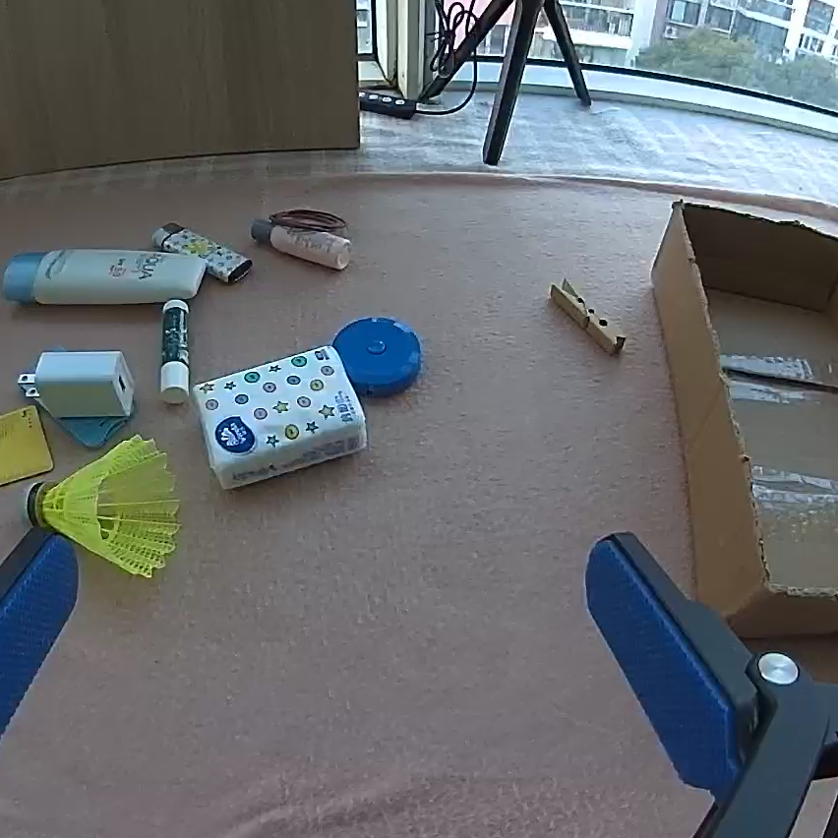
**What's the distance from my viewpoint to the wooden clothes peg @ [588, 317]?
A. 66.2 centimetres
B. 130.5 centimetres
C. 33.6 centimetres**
C

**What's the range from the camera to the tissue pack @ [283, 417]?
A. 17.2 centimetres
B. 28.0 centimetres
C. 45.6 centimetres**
B

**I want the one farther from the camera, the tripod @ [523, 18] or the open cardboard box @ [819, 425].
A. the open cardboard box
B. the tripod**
B

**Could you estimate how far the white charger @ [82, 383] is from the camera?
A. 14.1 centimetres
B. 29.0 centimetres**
B

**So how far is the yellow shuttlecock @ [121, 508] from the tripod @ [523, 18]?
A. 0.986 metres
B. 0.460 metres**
B

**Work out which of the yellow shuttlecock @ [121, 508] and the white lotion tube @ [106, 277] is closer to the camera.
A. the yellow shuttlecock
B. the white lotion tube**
A

